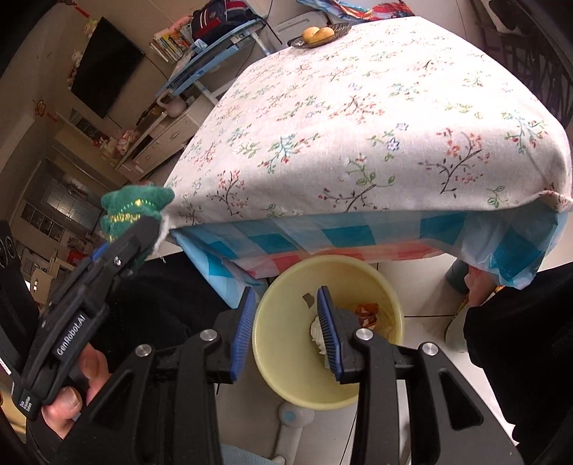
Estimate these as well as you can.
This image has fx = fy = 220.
(1) What's the distance from my viewpoint to point column 332, row 84?
Solution: around 8.1 inches
(2) Find the distance between point column 288, row 310 and point column 239, row 256.
Solution: around 5.0 inches
(3) How far is it from point column 239, row 68 over to point column 244, row 180?
Solution: around 64.4 inches
